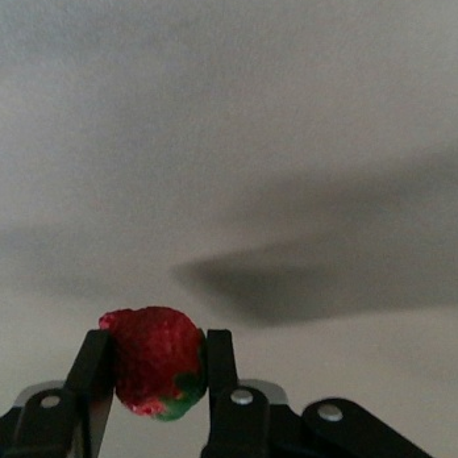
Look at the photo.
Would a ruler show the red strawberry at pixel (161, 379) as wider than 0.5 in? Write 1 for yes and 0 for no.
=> 1
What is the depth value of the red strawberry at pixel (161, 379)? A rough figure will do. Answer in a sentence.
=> The distance from the camera to the red strawberry at pixel (161, 379) is 14 cm.
